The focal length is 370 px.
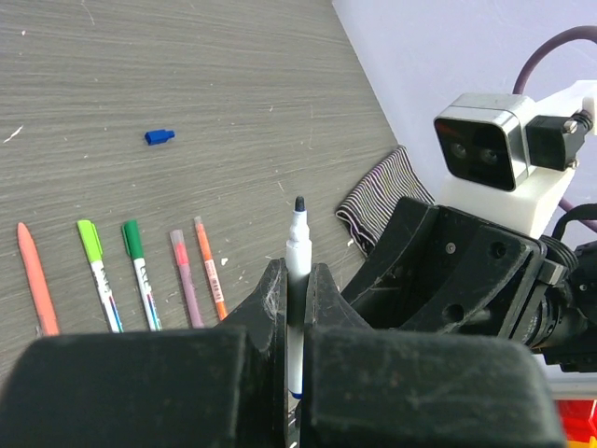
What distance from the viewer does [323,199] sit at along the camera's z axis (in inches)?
22.95

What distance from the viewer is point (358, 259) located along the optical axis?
58.7 cm

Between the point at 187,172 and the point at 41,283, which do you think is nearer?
the point at 41,283

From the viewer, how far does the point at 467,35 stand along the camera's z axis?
2.326 ft

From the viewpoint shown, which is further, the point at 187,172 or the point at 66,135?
the point at 187,172

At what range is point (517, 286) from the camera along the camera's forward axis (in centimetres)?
15.5

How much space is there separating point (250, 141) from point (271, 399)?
1.633 ft

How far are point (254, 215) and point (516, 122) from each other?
1.188 feet

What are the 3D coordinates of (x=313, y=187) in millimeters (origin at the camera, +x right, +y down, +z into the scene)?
(23, -61, 578)

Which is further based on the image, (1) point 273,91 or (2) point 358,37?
(2) point 358,37

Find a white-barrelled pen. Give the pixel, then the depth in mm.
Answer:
(298, 252), 125 mm

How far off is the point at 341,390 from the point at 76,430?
0.023 m

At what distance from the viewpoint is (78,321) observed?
1.058 ft

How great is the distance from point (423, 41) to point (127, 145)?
656mm

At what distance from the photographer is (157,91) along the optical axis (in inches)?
18.00

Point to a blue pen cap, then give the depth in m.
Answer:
[159, 137], 0.425 m

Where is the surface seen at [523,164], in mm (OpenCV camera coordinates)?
(107, -29, 173)

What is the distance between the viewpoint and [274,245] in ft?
1.608

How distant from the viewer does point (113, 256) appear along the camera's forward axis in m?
0.359
